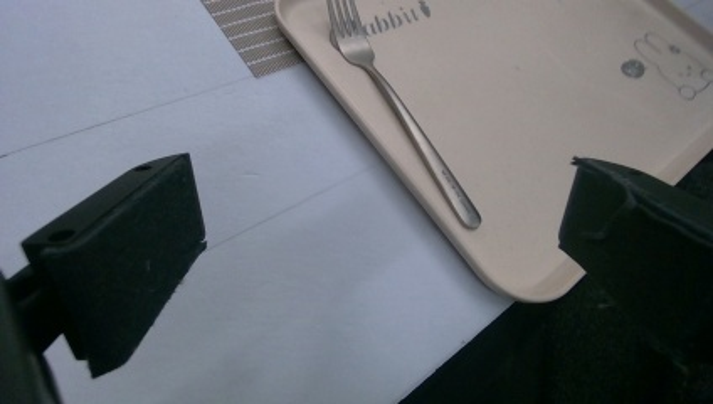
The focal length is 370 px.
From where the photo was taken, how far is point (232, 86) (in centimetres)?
22.4

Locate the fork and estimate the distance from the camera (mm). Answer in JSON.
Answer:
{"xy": [404, 118], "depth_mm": 233}

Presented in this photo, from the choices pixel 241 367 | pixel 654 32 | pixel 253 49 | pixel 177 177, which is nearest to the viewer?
pixel 177 177

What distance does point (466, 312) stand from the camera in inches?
7.35

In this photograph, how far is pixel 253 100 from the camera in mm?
223

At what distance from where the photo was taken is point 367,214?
0.20 metres

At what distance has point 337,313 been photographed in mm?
172

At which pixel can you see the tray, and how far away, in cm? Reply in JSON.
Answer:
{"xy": [537, 93], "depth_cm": 27.3}

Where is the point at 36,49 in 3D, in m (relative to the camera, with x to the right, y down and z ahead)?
(-0.182, -0.087, 0.207)

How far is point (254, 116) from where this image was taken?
21.7 centimetres

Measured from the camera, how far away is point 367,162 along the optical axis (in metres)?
0.22

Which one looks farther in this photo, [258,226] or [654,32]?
[654,32]

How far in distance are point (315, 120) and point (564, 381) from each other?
0.701 ft

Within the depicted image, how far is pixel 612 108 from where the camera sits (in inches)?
11.11

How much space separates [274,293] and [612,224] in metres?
0.14

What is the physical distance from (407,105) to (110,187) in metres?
0.20

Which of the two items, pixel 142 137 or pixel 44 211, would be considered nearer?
pixel 44 211

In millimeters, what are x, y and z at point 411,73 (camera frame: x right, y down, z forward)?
(40, -90, 255)

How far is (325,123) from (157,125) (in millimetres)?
95
